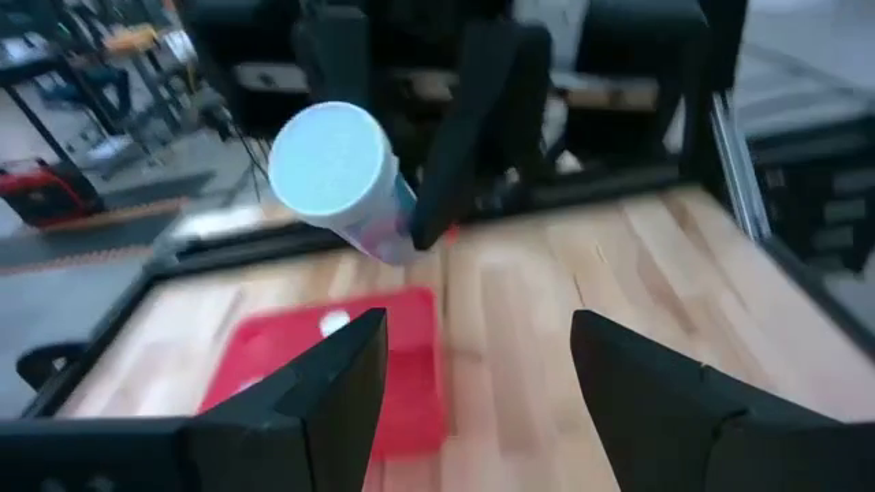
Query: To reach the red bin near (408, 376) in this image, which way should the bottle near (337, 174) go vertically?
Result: Down.
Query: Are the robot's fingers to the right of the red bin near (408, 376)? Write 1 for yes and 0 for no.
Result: 1
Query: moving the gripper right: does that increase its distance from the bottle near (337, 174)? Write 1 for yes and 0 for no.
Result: 1
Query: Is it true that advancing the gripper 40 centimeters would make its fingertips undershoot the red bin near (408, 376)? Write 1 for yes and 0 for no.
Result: 0
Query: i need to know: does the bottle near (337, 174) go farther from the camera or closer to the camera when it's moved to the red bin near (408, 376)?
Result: Farther.
